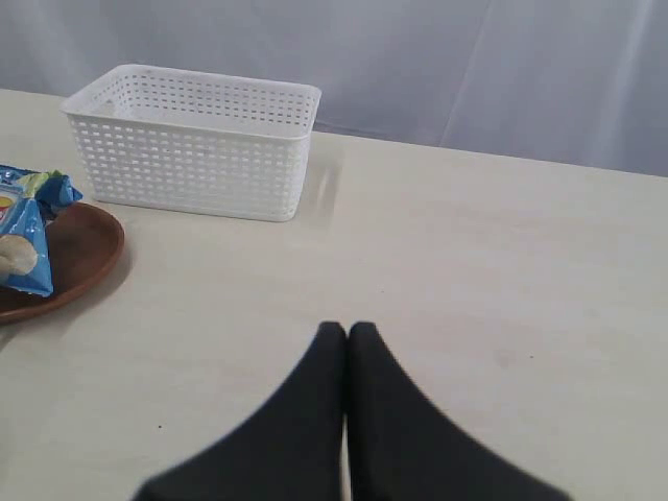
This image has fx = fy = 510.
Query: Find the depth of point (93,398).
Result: 31.4 centimetres
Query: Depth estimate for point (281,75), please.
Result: 75.9 centimetres
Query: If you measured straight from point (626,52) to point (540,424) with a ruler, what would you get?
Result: 57.2 centimetres
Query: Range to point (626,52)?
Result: 68.9 centimetres
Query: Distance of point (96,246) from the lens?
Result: 42.1 centimetres
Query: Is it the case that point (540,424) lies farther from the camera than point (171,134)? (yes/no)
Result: no
